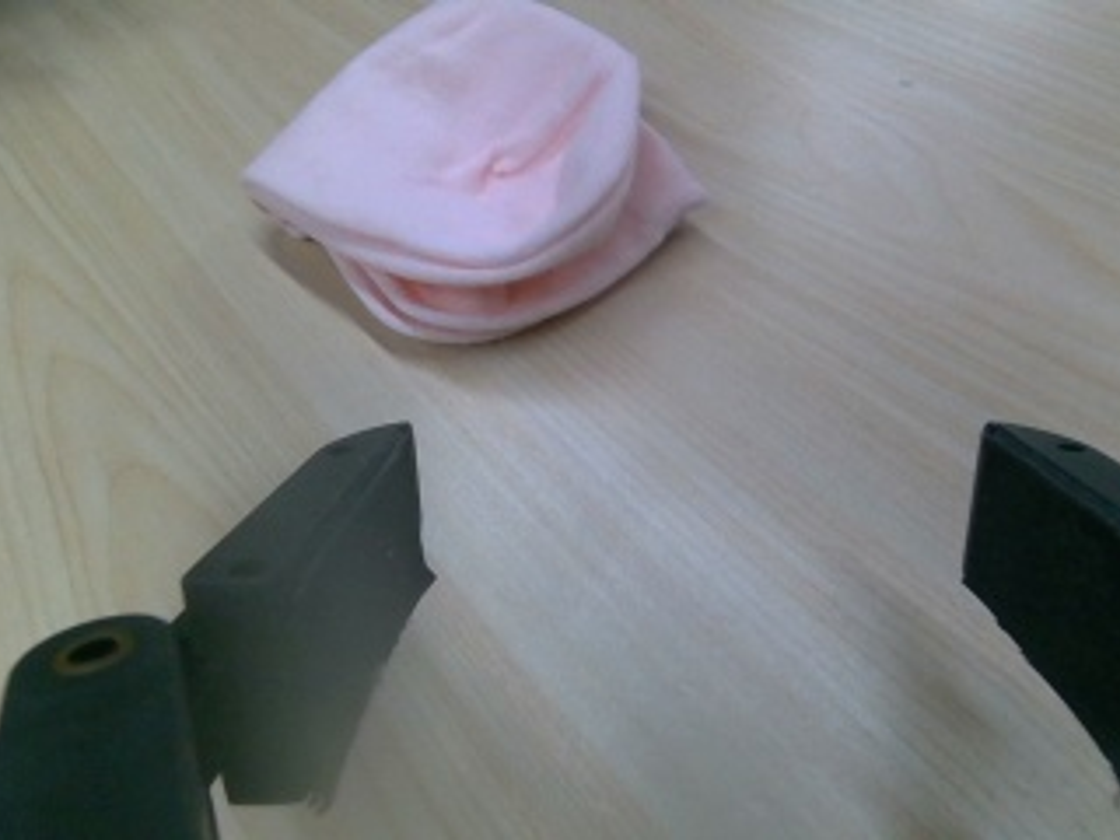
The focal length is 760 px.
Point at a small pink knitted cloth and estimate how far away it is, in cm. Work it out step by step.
Position in the image: (477, 176)
Endpoints: (361, 296), (614, 43)
Apparent size = sqrt((614 - 361)**2 + (296 - 43)**2) = 358 px
Physical size ~ 7.9 cm
Depth = focal length * physical size / apparent size = 760 * 7.9 / 358 = 16.8 cm
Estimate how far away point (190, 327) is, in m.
0.179
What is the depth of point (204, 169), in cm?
21.6
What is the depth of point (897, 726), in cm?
11.3
